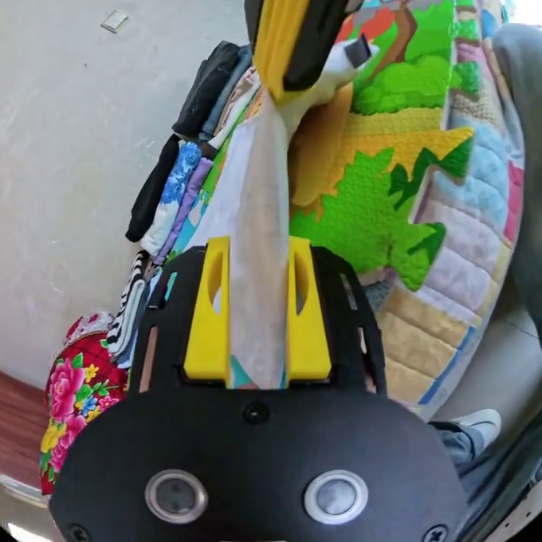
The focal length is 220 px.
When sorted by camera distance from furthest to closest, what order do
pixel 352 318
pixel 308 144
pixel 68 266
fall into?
pixel 68 266
pixel 308 144
pixel 352 318

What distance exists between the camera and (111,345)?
2.175 feet

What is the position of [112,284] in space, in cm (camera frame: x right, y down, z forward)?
(-80.2, 9.4, 97.9)

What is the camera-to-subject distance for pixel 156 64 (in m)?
0.624

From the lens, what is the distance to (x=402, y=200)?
134mm

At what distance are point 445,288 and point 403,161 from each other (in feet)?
0.317

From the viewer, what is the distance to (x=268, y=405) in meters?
0.053

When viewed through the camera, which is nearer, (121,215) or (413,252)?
(413,252)

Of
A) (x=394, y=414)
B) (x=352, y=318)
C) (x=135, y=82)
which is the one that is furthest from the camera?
(x=135, y=82)

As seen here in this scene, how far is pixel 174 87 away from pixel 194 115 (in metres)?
0.448

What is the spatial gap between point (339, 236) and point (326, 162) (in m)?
0.076

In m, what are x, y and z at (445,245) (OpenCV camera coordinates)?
(0.121, -0.013, 0.128)

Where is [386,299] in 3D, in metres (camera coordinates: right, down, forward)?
(0.082, 0.022, 0.149)

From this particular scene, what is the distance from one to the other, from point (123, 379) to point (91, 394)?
0.134 m

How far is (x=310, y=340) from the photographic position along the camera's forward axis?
7.4 centimetres

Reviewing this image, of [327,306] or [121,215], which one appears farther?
[121,215]

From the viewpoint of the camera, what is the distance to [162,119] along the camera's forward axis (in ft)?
2.502

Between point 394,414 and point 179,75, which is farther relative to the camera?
point 179,75

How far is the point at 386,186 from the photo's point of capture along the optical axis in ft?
0.473

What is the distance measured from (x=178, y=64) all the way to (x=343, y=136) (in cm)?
104.1

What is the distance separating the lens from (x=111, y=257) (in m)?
0.921

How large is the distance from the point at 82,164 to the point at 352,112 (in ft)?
3.478

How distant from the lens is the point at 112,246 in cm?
90.4
